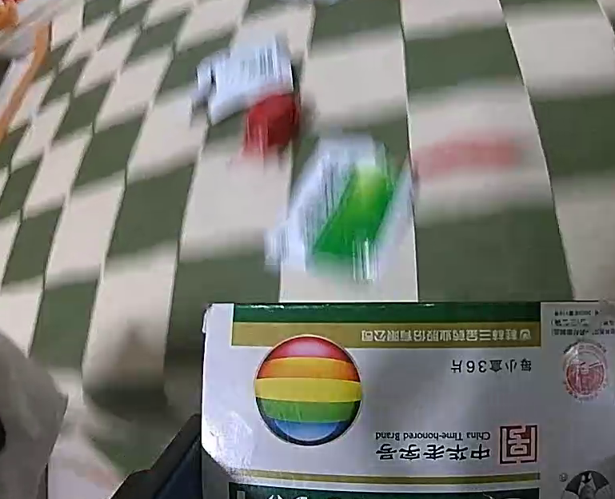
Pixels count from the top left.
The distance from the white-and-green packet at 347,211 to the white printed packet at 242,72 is 17cm.
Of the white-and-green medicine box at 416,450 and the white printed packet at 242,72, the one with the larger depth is the white printed packet.
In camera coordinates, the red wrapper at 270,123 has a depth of 32cm.
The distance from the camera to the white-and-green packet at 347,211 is 28cm.
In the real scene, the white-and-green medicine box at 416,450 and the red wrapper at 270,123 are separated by 27cm, point to point.
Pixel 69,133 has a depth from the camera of 46cm.
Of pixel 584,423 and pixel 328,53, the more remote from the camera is pixel 328,53.
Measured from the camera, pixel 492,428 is 9cm away.
